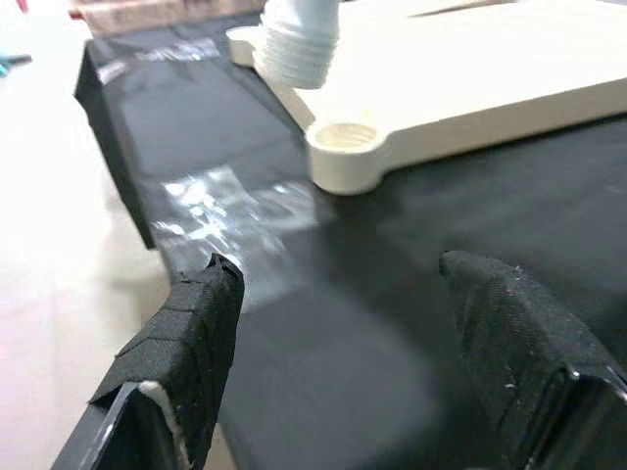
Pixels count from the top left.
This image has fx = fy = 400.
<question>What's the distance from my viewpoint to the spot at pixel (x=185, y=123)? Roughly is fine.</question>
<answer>Somewhere near 400 mm.</answer>
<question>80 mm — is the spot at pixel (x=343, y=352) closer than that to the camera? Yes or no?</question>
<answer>no</answer>
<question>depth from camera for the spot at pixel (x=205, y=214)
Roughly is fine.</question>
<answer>I'd estimate 278 mm.</answer>
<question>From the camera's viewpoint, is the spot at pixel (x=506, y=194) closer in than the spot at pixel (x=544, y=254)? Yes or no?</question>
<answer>no</answer>
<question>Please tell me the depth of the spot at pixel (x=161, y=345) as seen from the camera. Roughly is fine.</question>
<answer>It's 67 mm away.</answer>
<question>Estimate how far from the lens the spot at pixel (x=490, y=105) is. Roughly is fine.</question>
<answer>296 mm or so.</answer>
